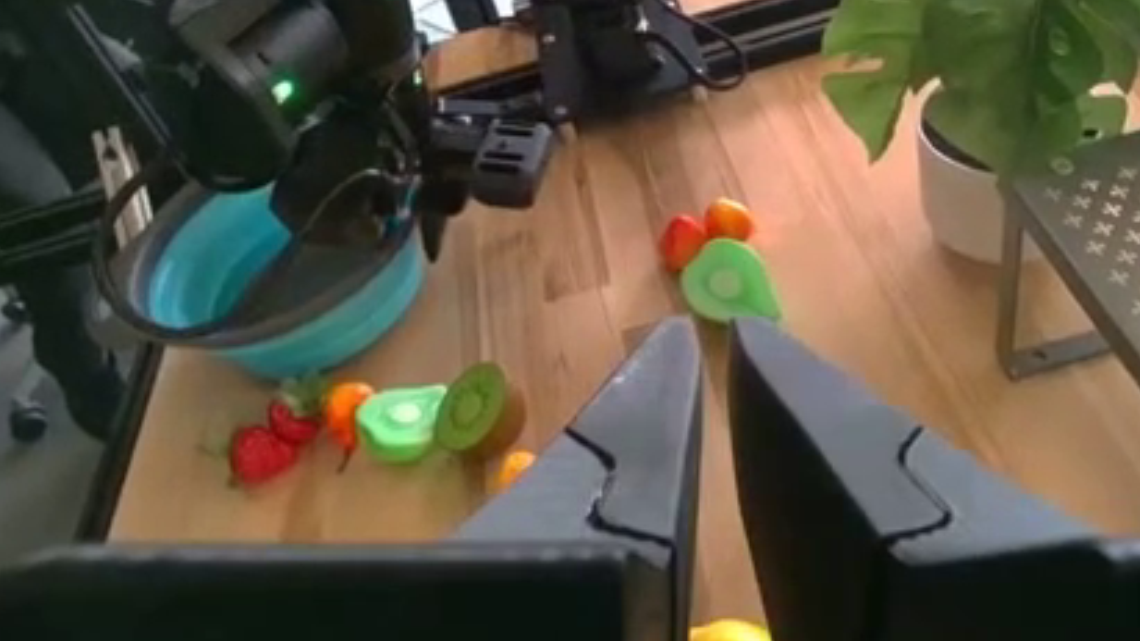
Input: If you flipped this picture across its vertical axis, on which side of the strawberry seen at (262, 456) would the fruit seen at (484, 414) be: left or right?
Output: Left.
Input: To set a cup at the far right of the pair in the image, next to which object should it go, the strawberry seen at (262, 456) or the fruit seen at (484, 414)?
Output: The fruit.
